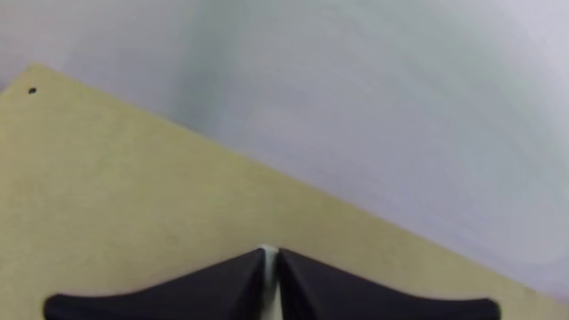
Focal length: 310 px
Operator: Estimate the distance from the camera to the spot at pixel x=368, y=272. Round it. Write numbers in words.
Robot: Eight inches.
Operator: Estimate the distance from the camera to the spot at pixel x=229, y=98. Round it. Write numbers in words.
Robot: Eleven inches.
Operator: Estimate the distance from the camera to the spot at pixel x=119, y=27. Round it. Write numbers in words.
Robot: Nine inches.
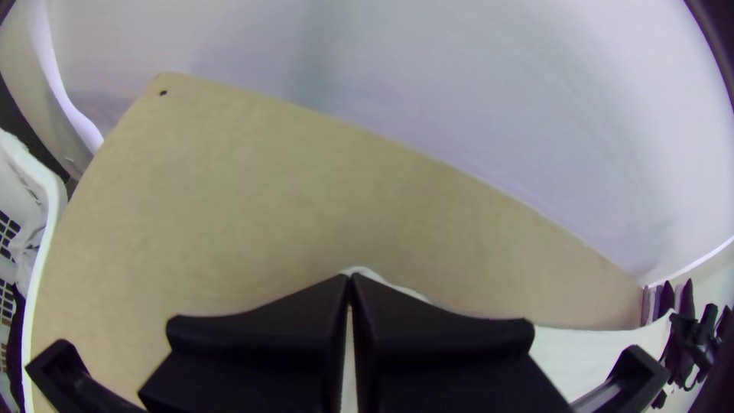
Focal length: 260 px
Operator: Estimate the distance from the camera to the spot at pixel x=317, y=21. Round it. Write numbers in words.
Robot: Eight inches.
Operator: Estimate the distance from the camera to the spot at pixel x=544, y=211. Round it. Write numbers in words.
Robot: Thirteen inches.
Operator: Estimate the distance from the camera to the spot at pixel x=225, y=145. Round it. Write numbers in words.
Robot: Six inches.
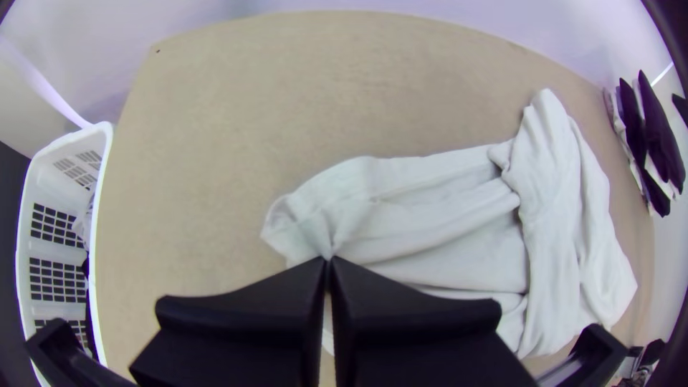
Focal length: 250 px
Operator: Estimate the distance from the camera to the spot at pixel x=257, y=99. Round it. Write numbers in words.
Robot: Nine inches.
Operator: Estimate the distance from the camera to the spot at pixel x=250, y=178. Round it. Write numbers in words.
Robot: Eight inches.
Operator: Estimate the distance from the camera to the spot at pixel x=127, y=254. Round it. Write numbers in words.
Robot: Seven inches.
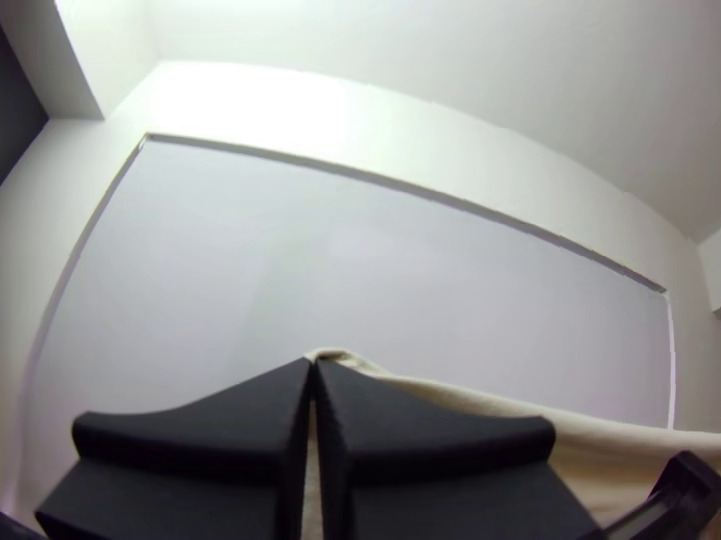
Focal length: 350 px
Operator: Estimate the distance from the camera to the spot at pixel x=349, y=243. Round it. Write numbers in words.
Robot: Thirty-one inches.
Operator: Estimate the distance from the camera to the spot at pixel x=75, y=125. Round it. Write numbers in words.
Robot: Thirty-two inches.
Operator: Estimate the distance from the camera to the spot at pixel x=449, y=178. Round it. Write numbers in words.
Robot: Thirty-six inches.
